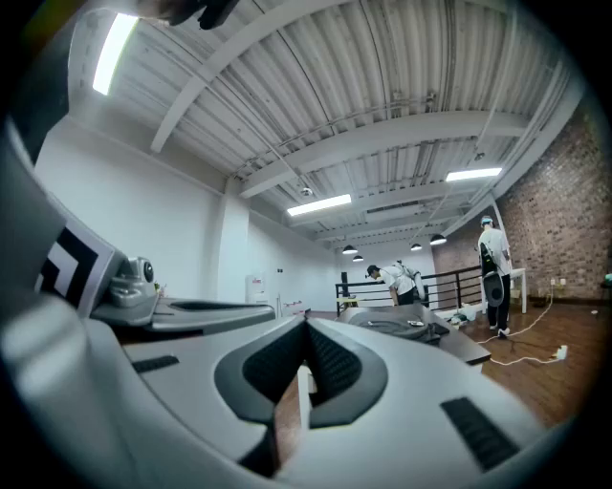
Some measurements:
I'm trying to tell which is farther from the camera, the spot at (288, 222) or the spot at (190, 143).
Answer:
The spot at (288, 222)
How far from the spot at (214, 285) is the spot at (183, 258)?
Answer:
Approximately 0.62m
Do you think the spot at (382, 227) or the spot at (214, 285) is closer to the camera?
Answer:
The spot at (214, 285)
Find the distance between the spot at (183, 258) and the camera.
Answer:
Approximately 1.72m
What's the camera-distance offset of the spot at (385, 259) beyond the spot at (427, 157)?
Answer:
Approximately 3.56m
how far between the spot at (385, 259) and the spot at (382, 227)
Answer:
Approximately 1.59m
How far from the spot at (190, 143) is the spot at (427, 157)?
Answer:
Approximately 4.03m
